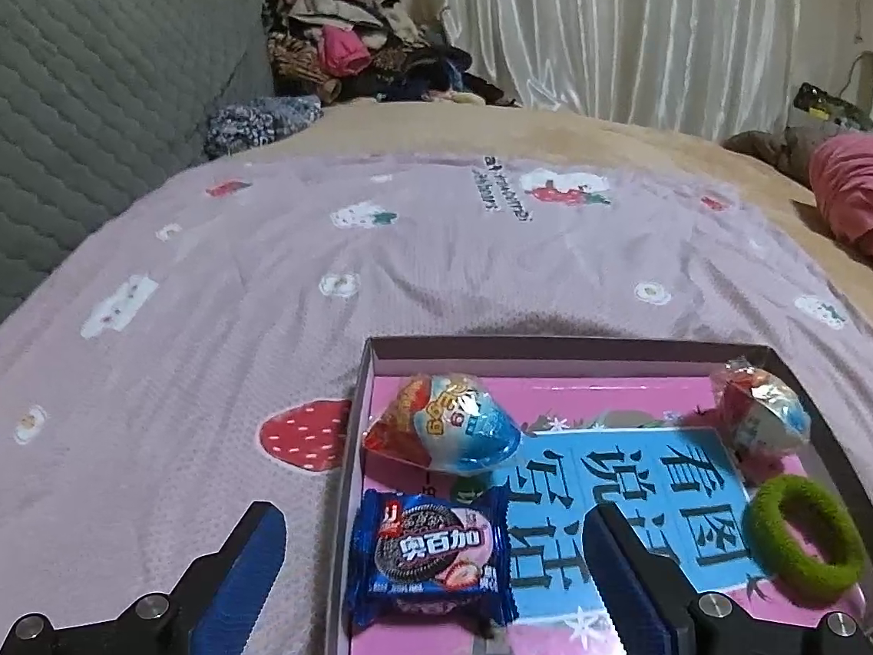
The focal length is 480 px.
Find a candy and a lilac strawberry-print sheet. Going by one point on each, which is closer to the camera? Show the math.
Candy: at (444, 423), depth: about 22.3 cm
Lilac strawberry-print sheet: at (149, 395), depth: about 28.0 cm
Depths: 22.3 < 28.0
Answer: candy
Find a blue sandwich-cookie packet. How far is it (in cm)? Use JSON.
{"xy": [427, 554], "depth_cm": 18.9}
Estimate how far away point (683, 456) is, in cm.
26.2
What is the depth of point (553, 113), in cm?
120.7
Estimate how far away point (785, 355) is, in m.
0.332
